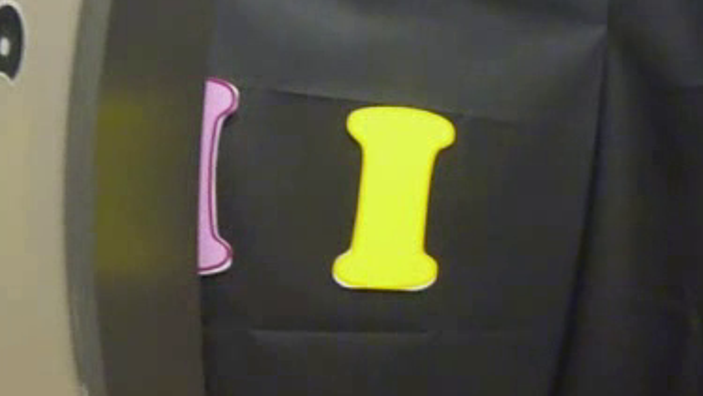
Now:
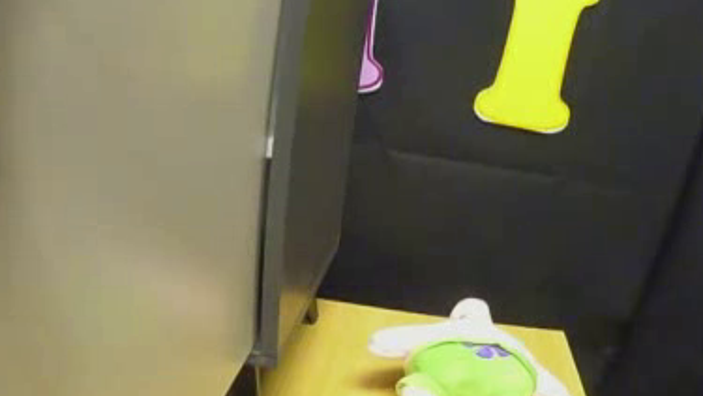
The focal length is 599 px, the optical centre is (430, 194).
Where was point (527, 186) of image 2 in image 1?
[402, 344]
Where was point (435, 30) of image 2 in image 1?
[282, 197]
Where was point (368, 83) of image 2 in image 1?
[213, 263]
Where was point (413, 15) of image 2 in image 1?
[255, 183]
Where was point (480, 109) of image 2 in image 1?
[341, 276]
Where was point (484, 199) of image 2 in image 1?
[358, 361]
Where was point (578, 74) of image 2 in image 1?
[440, 222]
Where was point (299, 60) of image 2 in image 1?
[93, 304]
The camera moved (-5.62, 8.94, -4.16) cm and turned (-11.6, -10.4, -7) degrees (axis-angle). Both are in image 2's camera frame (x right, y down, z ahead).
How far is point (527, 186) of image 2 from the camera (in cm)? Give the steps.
In image 1: (402, 344)
Lens distortion: too large to triangulate
Depth by eye ≈ 97.2 cm
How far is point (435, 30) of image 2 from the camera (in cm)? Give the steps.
In image 1: (282, 197)
Lens distortion: too large to triangulate
Depth by eye ≈ 85.8 cm
